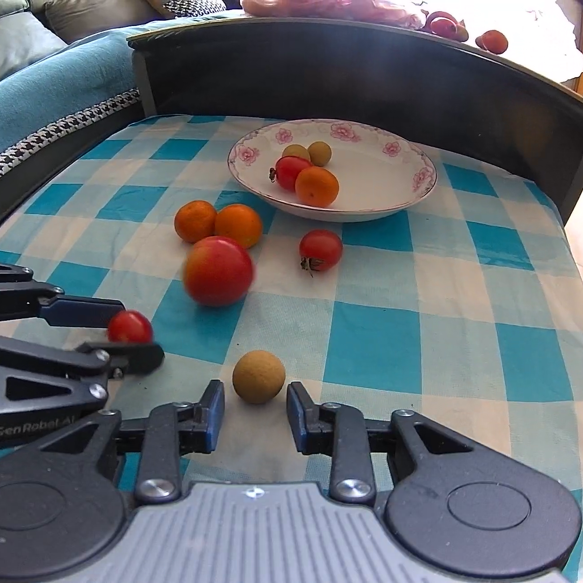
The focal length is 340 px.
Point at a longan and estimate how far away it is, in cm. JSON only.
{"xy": [259, 377], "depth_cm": 14.2}
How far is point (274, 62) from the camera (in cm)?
32.0
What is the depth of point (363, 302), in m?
0.20
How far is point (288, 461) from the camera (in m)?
0.15
